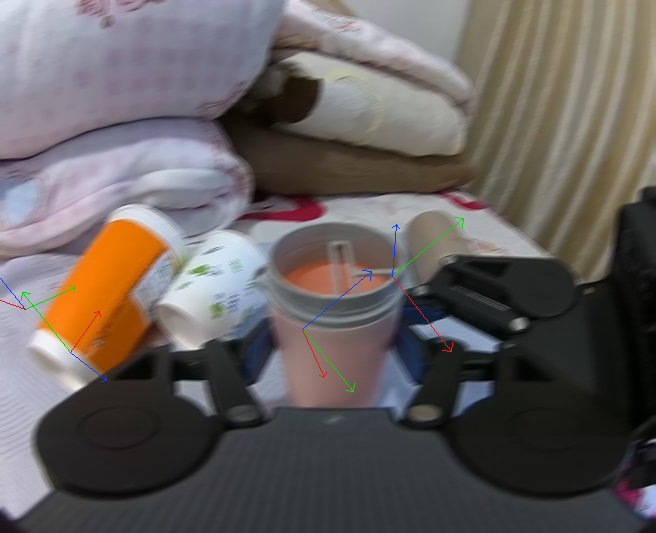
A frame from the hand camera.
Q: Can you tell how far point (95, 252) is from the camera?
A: Approximately 16.6 centimeters.
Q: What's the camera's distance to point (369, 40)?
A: Approximately 44.8 centimeters.
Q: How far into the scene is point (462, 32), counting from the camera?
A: Approximately 104.9 centimeters.
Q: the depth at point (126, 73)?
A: Approximately 19.1 centimeters.
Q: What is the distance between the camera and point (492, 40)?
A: Approximately 89.6 centimeters.
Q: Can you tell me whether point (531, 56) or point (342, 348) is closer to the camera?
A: Point (342, 348).
